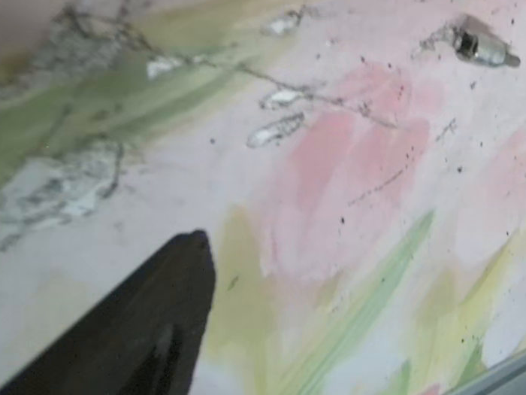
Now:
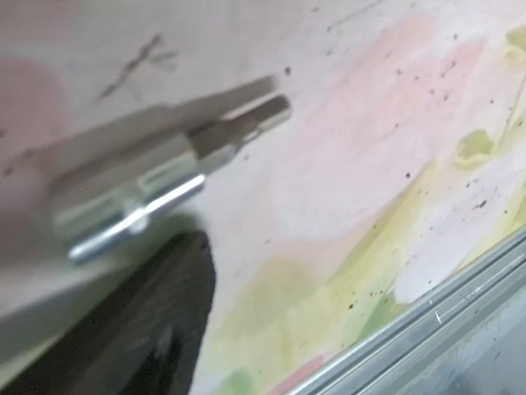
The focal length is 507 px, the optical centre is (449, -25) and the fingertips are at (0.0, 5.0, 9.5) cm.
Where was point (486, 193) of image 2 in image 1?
out of view
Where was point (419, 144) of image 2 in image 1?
[515, 211]
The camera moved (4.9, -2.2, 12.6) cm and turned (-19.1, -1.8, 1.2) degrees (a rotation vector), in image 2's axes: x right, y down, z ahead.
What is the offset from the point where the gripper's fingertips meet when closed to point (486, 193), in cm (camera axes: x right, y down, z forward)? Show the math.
In image 1: out of view, so can't triangulate
Depth by eye: about 19.2 cm
Right of the camera: about 1.4 cm
Down from the camera: about 7.8 cm
From the fingertips = (right, down, depth) - fingertips = (1.4, 7.8, 19.2) - (0.0, 5.0, 9.5) = (1.4, 2.8, 9.7) cm
Would the fingertips close on that exact spot? no
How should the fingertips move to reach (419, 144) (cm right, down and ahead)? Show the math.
In image 1: (515, 211)
Lens distortion: small, but non-square pixels can throw off triangulation
Depth by eye: about 13.7 cm
Right of the camera: about -0.8 cm
Down from the camera: about 4.3 cm
From the fingertips = (right, down, depth) - fingertips = (-0.8, 4.3, 13.7) - (0.0, 5.0, 9.5) = (-0.8, -0.7, 4.2) cm
Would the fingertips close on that exact spot? no
